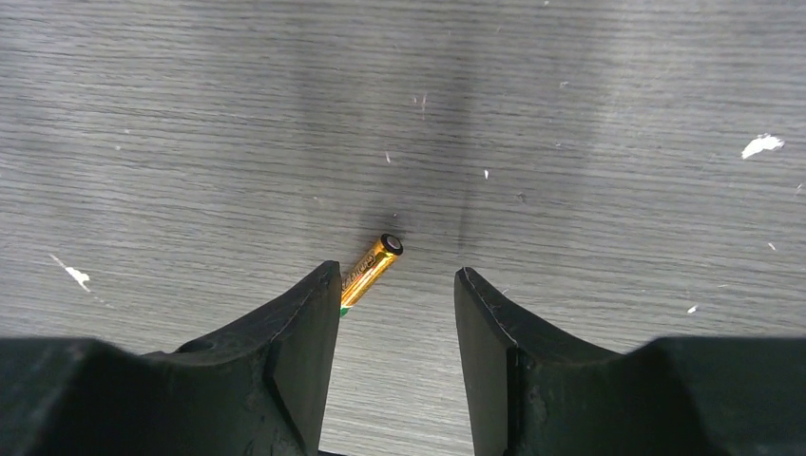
Operator: Give me the fingertip distance to the small gold-and-black cylindrical battery. Use a full sentence.
Robot: The small gold-and-black cylindrical battery is located 1.0 centimeters from the end effector's fingertips.
